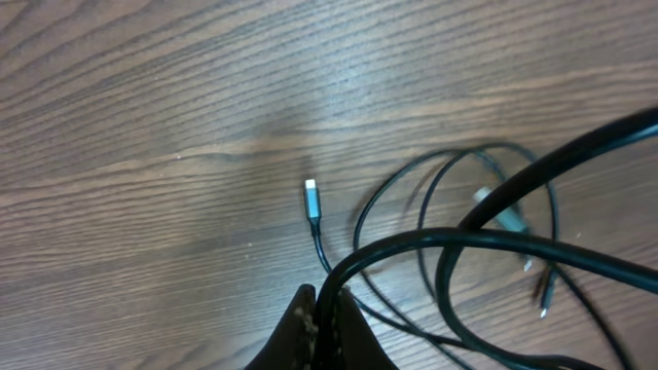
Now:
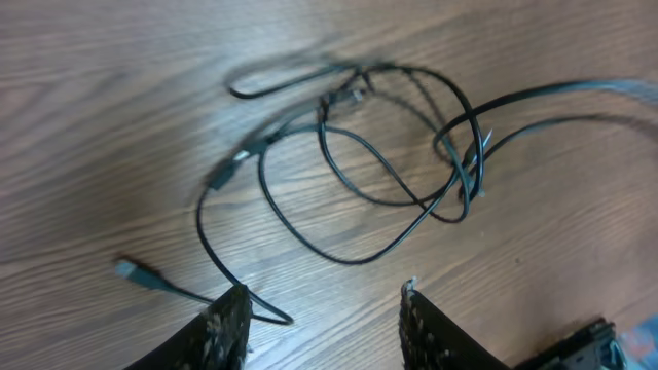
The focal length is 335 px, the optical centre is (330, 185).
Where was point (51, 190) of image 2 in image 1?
[38, 120]
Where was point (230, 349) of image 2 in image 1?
on the gripper
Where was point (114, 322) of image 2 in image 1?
[99, 273]
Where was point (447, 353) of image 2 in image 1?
on the gripper
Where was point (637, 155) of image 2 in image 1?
out of view
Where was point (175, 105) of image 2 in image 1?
[166, 29]
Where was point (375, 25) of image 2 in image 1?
out of view
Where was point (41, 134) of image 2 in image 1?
[27, 56]
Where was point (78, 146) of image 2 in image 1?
[64, 73]
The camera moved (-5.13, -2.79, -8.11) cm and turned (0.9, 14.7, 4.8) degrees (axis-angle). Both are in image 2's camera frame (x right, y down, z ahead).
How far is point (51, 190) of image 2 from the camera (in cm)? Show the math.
Match in image 1: (38, 120)
Lens distortion: small
Corrected for the turn = (38, 120) rotated by (-0.9, -14.7, -4.8) degrees = (-168, 142)
Parallax in x = -168 − 51 = -219 px
Pixels from centre = -168 − 330 = -498 px
Depth = (focal length × move right − pixels from centre × move ahead) ÷ parallax = (335 × (-5.13) − (-498) × (-8.11)) ÷ (-219) = (-1718.55 − 4038.78) ÷ (-219) = -5757.33 ÷ (-219) = 26.3 cm
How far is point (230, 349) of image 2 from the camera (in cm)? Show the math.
Match in image 1: it moves with the camera, so can't triangulate
Depth ≈ 7.9 cm
